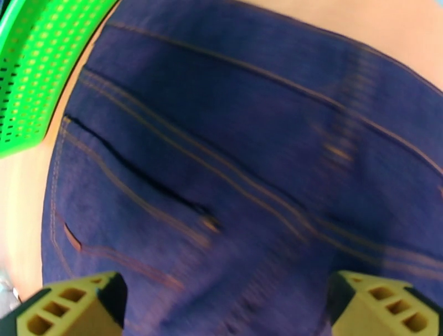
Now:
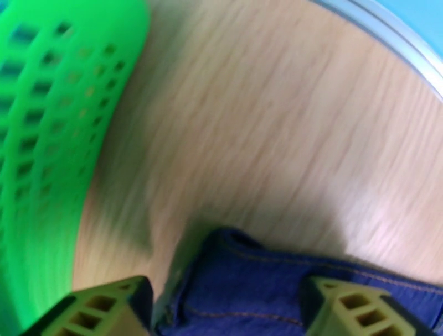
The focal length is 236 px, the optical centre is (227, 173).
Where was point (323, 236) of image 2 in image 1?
out of view
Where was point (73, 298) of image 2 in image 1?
on the gripper
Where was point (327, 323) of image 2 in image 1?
on the gripper
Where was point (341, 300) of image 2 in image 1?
on the gripper
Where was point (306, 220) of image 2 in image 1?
out of view
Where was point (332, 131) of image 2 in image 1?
out of view
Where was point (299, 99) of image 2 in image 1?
out of view
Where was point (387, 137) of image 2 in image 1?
out of view
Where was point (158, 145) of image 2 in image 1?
out of view
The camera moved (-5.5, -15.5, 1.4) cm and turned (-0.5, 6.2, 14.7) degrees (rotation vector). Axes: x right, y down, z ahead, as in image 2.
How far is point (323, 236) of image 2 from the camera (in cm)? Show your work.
In image 1: out of view, so can't triangulate
Depth by eye ≈ 8.7 cm
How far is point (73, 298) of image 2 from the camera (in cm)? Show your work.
In image 1: it moves with the camera, so can't triangulate
Depth by eye ≈ 5.9 cm
